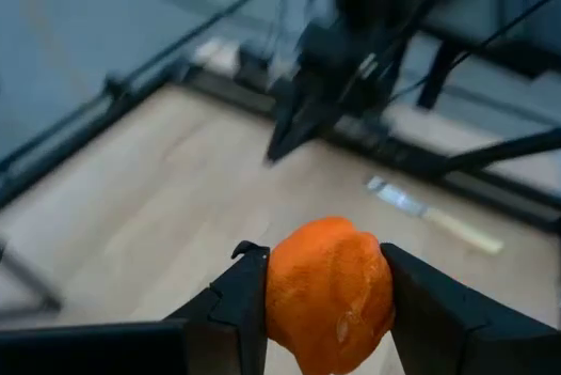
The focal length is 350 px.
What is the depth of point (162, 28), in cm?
246.4
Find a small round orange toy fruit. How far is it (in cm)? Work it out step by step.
Location: (329, 277)
Endpoints: (281, 242), (375, 347)
Apparent size = sqrt((375 - 281)^2 + (347 - 242)^2) = 141 px
Physical size: about 3.5 cm
Depth = focal length * physical size / apparent size = 350 * 3.5 / 141 = 8.7 cm
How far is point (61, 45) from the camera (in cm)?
225.3
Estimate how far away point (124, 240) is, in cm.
46.0
